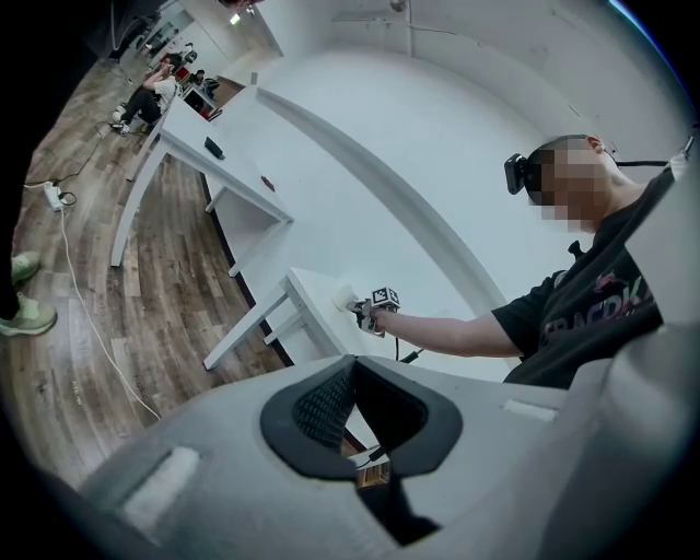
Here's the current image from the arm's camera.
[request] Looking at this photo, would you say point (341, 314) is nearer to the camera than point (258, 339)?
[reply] yes
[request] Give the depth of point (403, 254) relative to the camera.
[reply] roughly 102.0 centimeters
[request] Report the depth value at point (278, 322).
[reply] roughly 114.9 centimeters
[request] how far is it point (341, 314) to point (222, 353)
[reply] roughly 58.0 centimeters
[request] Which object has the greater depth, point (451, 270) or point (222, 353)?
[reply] point (451, 270)
